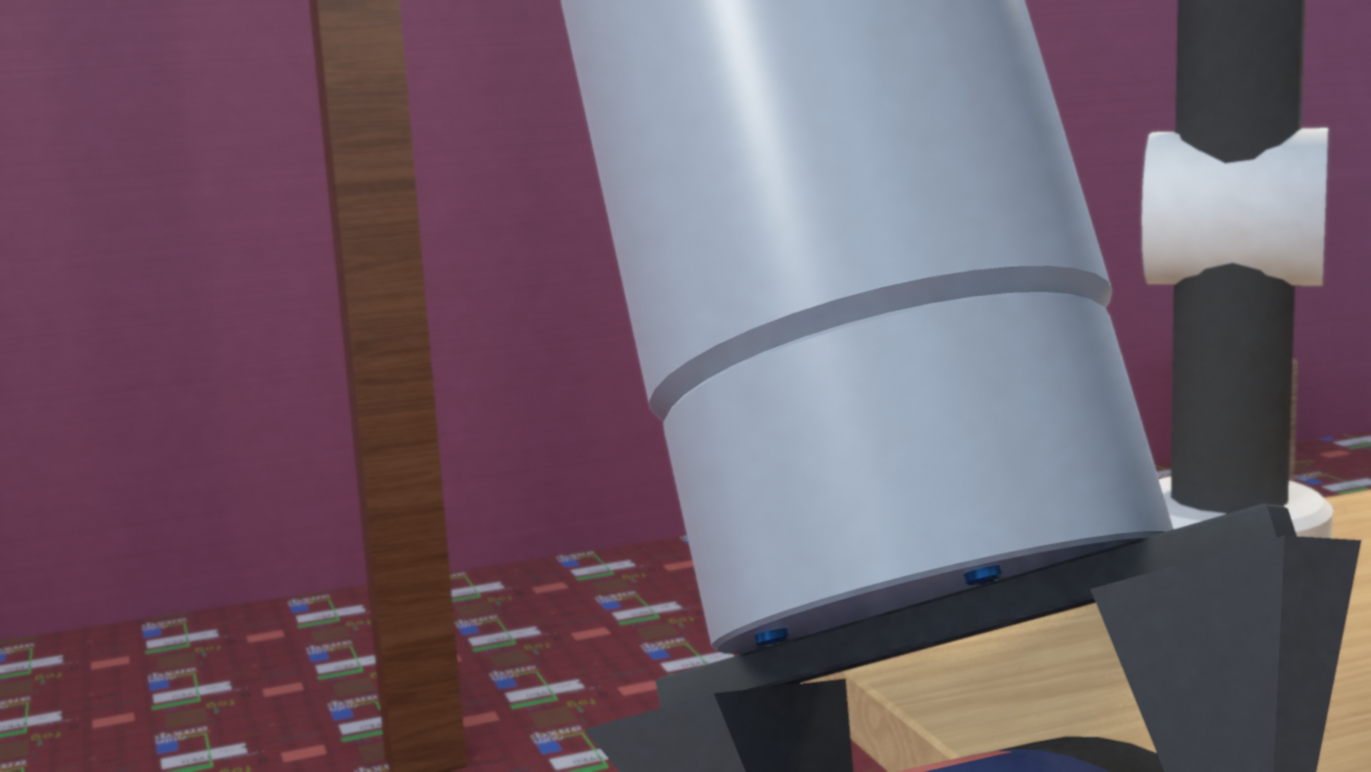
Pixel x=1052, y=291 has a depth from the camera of 22.5 cm.
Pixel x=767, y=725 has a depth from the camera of 24.7 cm.
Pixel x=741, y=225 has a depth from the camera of 22.3 cm.
